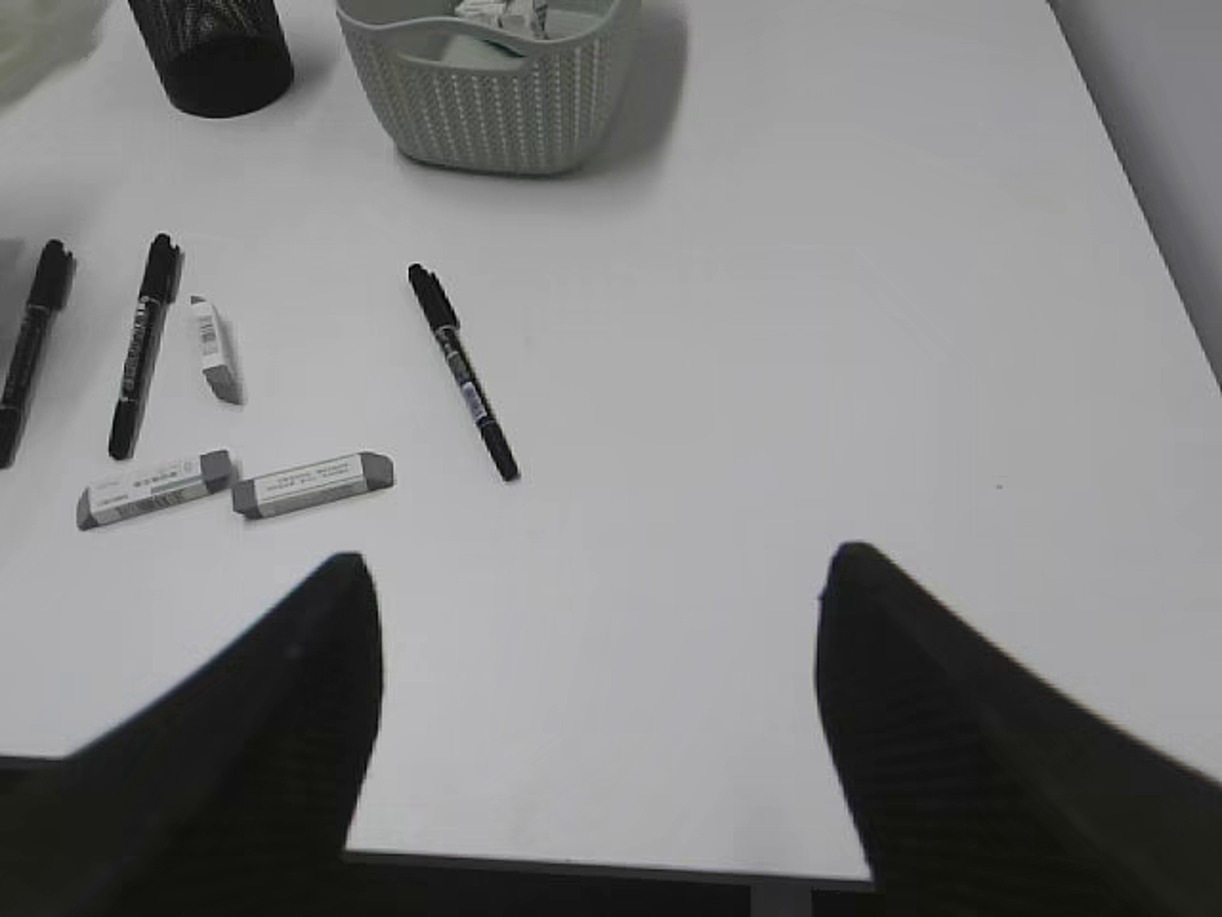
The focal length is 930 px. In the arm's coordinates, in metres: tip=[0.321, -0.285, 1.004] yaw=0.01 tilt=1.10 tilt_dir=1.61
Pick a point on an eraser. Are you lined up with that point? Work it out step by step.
Eraser: at (325, 482)
Where the gripper would land if lowered straight down: below the picture
Offset right in the picture ≈ -0.122 m
Offset up in the picture ≈ 0.171 m
Picture right, in the arm's axes = (cos(yaw), sin(yaw)) = (cos(0.01), sin(0.01)) = (1.000, 0.010)
Picture up, in the arm's axes = (-sin(yaw), cos(yaw)) = (-0.010, 1.000)
Move = offset right * picture right + offset up * picture up = -0.122 * (1.000, 0.010) + 0.171 * (-0.010, 1.000) = (-0.124, 0.170) m
Goal = tip + move = (0.321, -0.285) + (-0.124, 0.170) = (0.197, -0.115) m
Length of the move = sqrt((-0.124)^2 + 0.170^2) = 0.210 m
Lined up (within 0.02 m)? 0.210 >= 0.02, so no
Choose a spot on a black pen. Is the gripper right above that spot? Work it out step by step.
Black pen: at (434, 304)
Where the gripper would land if lowered straight down: below the picture
Offset right in the picture ≈ -0.087 m
Offset up in the picture ≈ 0.275 m
Picture right, in the arm's axes = (cos(yaw), sin(yaw)) = (cos(0.01), sin(0.01)) = (1.000, 0.010)
Picture up, in the arm's axes = (-sin(yaw), cos(yaw)) = (-0.010, 1.000)
Move = offset right * picture right + offset up * picture up = -0.087 * (1.000, 0.010) + 0.275 * (-0.010, 1.000) = (-0.090, 0.274) m
Goal = tip + move = (0.321, -0.285) + (-0.090, 0.274) = (0.231, -0.011) m
Length of the move = sqrt((-0.090)^2 + 0.274^2) = 0.288 m
Lined up (within 0.02 m)? 0.288 >= 0.02, so no
